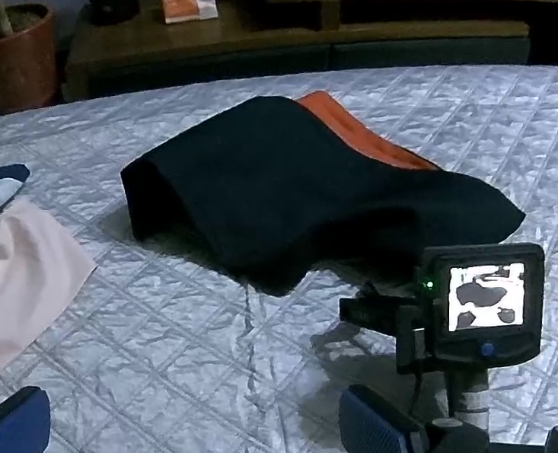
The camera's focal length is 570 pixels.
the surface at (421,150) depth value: 72.6 centimeters
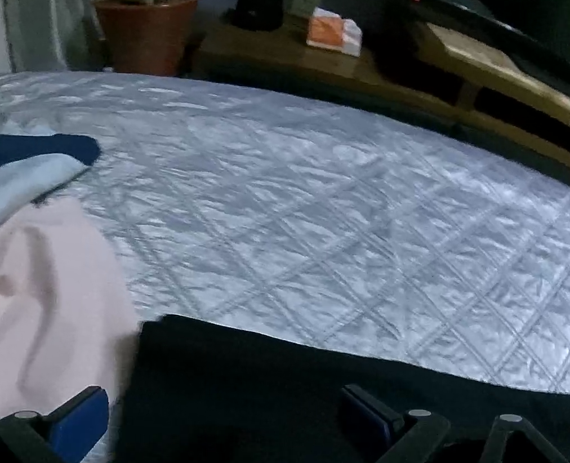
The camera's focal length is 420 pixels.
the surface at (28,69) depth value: 91.8 centimeters
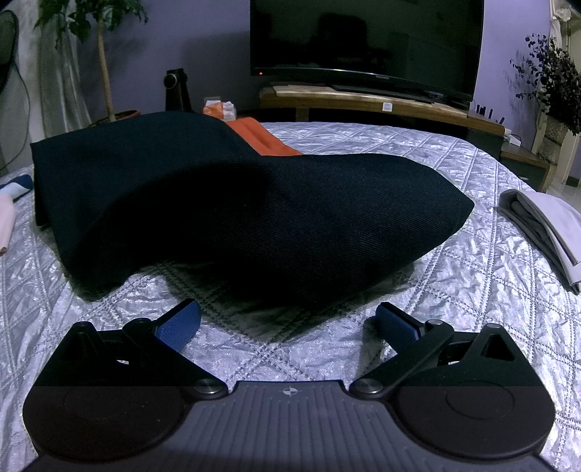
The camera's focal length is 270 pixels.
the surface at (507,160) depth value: 101.9 centimeters
